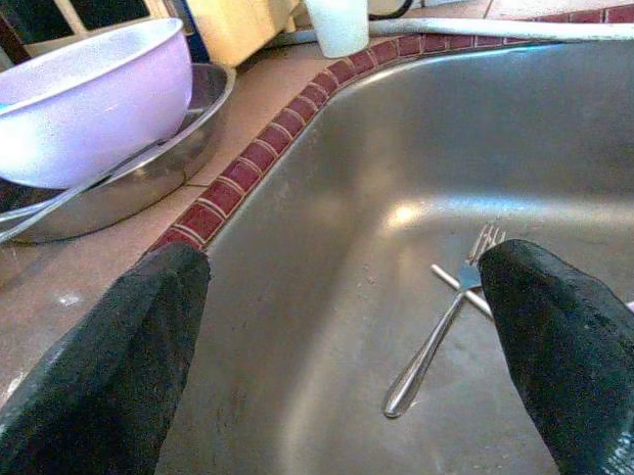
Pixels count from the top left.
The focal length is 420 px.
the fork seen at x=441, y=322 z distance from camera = 300 millimeters.
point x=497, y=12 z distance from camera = 305 millimeters.
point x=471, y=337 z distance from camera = 286 millimeters.
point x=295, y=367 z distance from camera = 275 millimeters.
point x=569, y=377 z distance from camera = 69 millimeters.
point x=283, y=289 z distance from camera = 252 millimeters.
